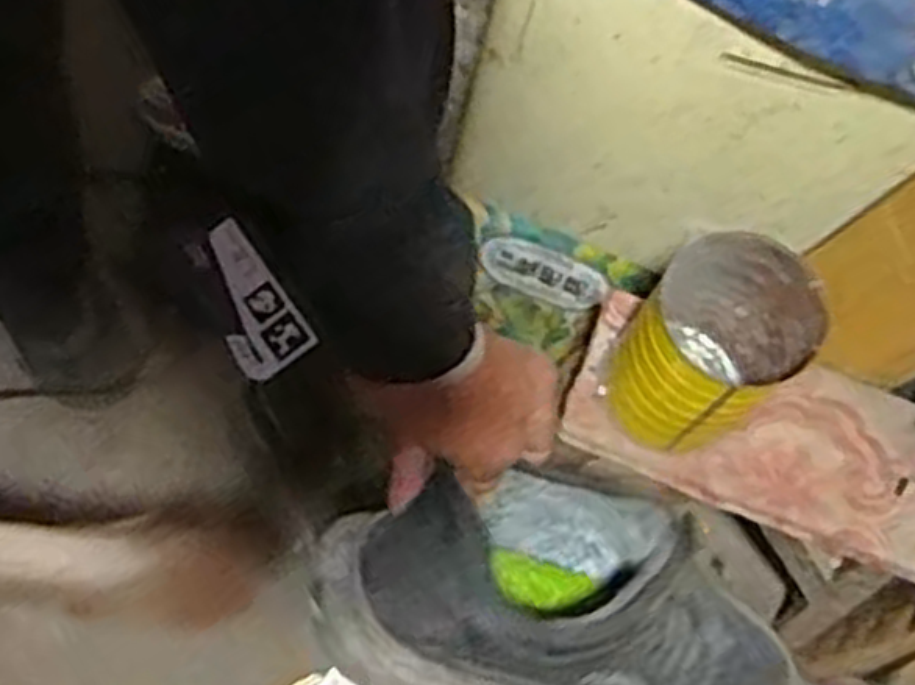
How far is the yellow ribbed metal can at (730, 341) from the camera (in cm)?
73.8
